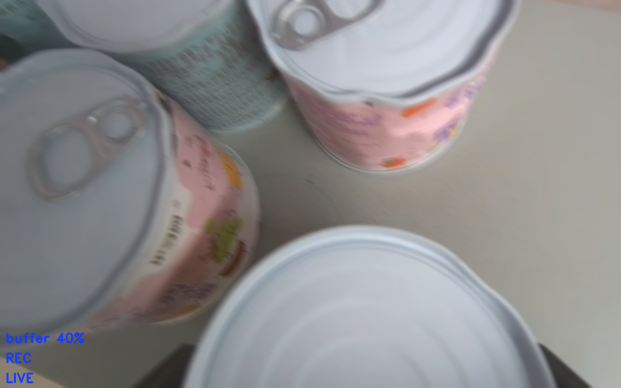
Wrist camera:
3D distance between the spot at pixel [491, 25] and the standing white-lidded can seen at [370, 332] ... 7.6 cm.
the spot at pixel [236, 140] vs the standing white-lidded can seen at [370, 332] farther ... The spot at pixel [236, 140].
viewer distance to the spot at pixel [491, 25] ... 7.8 cm.
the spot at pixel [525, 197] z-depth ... 12.2 cm.
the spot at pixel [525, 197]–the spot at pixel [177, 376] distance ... 12.8 cm.
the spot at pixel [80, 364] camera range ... 15.0 cm.
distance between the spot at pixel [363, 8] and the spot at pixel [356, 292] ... 6.8 cm.
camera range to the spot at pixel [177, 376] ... 9.1 cm.
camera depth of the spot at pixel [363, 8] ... 8.7 cm.
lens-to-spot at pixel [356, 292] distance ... 7.6 cm.
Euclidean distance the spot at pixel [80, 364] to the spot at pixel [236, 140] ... 10.3 cm.
